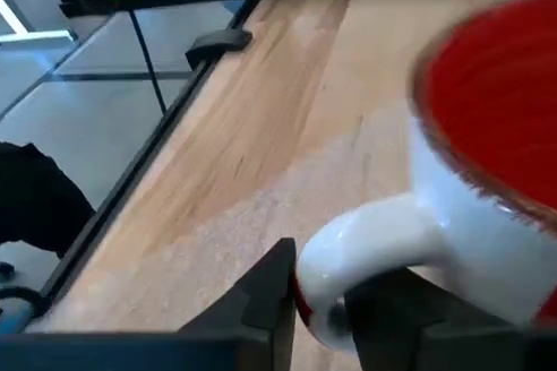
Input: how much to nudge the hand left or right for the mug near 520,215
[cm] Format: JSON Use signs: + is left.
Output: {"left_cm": -3.1}
